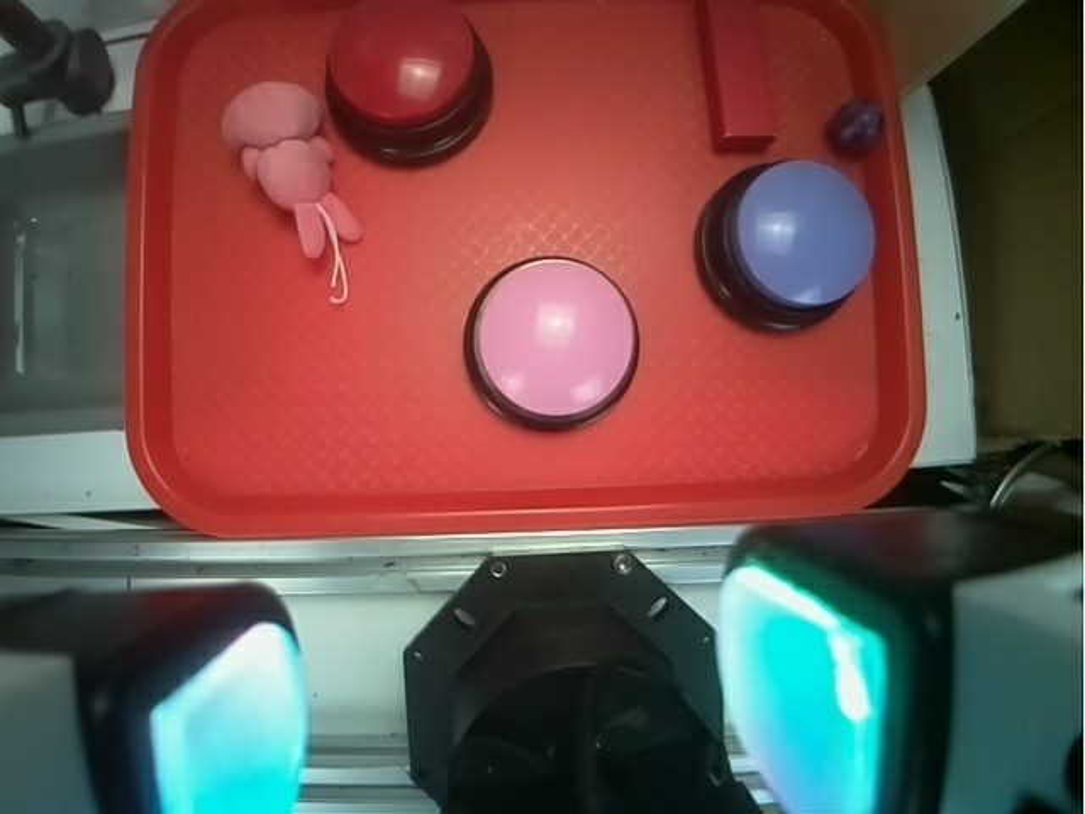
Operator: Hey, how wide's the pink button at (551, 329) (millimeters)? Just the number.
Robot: 76
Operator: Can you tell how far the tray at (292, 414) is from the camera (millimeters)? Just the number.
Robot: 283
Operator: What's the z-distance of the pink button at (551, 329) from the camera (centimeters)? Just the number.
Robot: 25.1
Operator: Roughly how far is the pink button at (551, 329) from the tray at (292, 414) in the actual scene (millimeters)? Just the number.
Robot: 139
